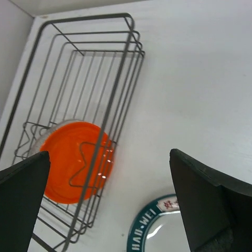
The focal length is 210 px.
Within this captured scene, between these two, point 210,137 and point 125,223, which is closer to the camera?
point 210,137

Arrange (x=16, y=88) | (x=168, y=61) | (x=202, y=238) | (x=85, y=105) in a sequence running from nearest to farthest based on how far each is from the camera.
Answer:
1. (x=202, y=238)
2. (x=168, y=61)
3. (x=85, y=105)
4. (x=16, y=88)

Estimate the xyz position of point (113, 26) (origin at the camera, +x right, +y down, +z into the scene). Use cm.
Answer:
(-3.2, -24.2, 50.3)

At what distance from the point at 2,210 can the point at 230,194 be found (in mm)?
90

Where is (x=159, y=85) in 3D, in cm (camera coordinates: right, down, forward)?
(6.6, -7.8, 40.9)

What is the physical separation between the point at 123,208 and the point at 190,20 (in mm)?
385

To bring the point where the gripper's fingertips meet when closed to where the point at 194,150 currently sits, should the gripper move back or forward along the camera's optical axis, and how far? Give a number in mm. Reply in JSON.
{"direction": "forward", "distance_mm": 205}

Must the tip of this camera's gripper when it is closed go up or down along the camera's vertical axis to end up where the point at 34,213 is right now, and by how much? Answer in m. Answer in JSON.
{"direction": "down", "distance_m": 0.031}

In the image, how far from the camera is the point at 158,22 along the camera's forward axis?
0.443 metres

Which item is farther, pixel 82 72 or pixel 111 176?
pixel 82 72

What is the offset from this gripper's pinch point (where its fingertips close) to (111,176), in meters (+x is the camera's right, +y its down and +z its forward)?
(-0.016, 0.081, 0.269)

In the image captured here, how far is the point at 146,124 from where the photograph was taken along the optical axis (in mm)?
405

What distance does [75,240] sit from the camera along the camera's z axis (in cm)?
42.0

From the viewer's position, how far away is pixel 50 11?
0.640 metres

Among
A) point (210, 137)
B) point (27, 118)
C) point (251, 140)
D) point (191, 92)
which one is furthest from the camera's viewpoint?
point (27, 118)

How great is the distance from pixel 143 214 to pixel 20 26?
72.4cm

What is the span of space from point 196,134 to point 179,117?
0.043 meters

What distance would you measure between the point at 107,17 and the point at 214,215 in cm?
36.9

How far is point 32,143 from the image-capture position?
55.4 cm

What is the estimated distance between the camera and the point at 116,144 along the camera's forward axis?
16.75 inches

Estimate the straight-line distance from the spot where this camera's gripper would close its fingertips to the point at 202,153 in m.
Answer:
0.243

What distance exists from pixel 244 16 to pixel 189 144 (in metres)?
0.239

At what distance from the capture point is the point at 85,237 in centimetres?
41.7

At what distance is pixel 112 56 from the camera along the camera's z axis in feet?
1.583

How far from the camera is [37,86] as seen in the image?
595 mm

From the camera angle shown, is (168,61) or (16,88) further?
(16,88)

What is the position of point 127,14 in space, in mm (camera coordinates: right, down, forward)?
(3, -183, 341)
